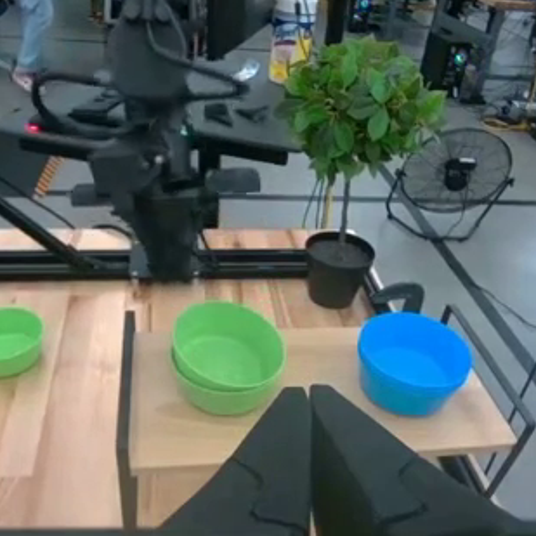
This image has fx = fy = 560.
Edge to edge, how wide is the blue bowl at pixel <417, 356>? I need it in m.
0.113m.

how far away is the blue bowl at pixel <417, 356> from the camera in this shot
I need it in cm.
62.8cm.

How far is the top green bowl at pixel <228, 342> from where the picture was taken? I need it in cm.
63.2cm.

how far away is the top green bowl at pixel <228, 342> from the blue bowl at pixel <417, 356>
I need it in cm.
21.2cm.

